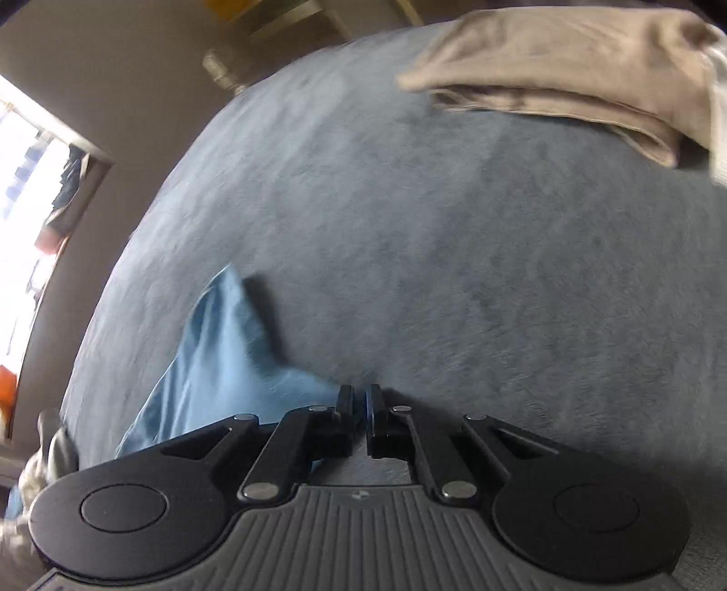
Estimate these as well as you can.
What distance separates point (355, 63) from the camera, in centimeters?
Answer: Around 33.6 centimeters.
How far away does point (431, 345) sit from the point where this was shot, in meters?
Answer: Around 0.146 meters.
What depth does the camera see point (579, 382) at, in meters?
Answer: Around 0.105 meters.
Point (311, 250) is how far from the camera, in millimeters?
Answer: Around 217 millimeters.
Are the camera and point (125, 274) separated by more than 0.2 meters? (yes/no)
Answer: Yes.
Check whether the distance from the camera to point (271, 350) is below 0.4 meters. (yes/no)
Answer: Yes.
